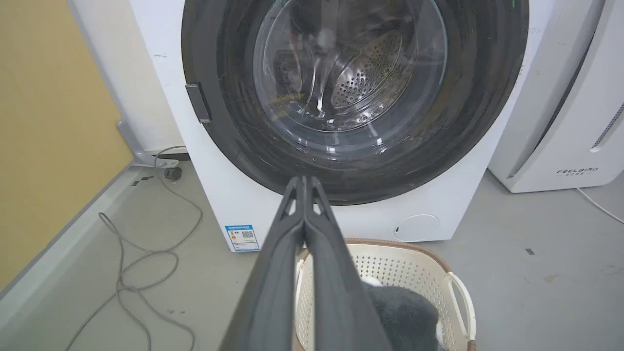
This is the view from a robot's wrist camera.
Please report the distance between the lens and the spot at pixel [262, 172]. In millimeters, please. 452 mm
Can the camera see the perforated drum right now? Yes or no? yes
